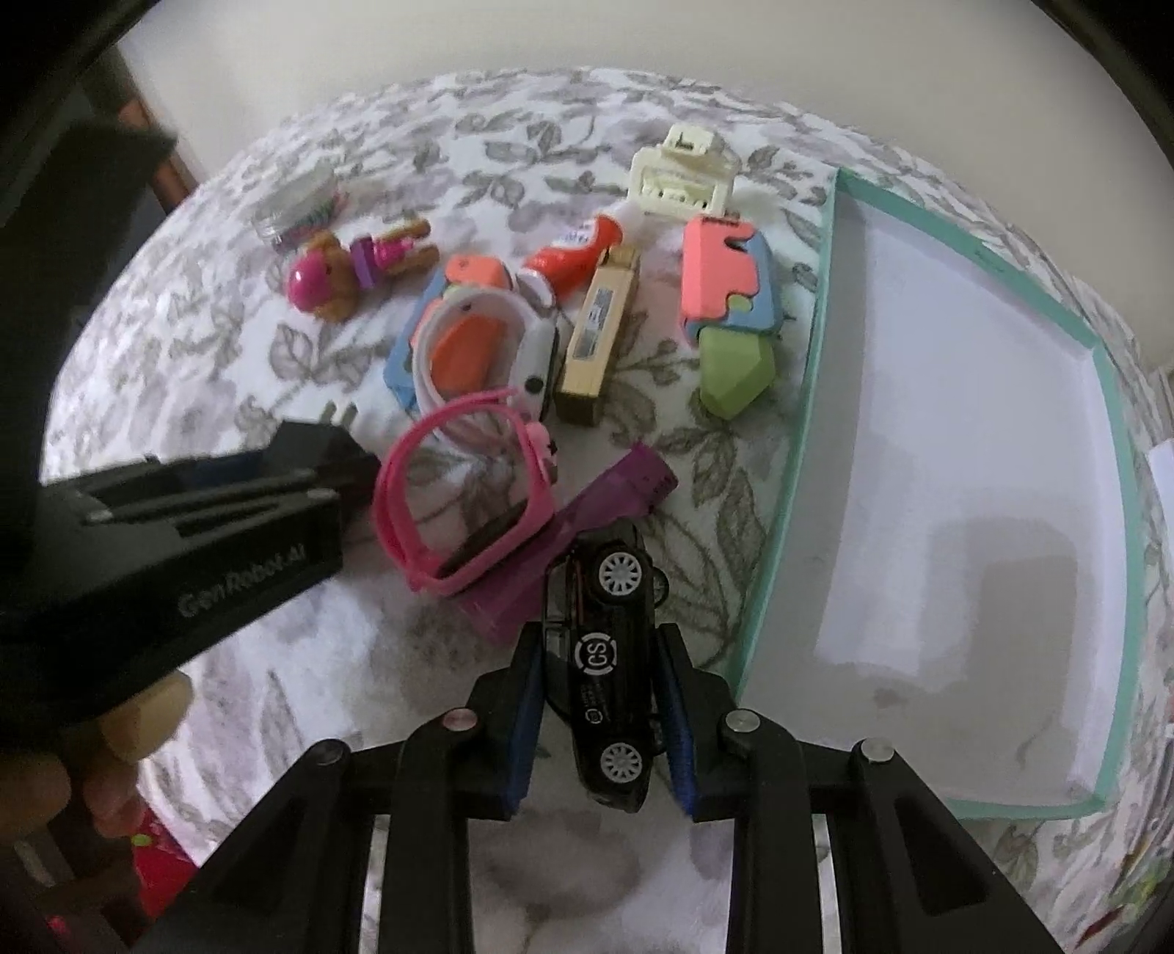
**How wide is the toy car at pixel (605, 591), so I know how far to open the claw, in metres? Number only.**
0.023

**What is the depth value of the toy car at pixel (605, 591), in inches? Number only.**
3.8

